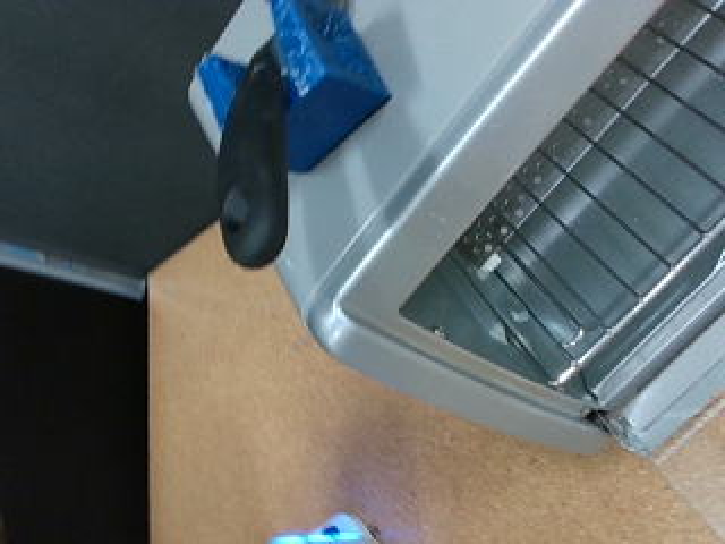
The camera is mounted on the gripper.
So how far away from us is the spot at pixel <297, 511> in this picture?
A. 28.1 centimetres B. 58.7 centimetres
B

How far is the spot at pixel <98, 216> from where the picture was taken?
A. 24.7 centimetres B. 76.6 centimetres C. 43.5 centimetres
B

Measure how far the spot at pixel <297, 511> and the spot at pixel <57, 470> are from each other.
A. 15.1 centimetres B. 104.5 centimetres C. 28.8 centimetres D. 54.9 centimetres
C

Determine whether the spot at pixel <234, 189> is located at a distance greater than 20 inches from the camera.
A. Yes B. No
B

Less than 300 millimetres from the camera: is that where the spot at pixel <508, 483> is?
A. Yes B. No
B

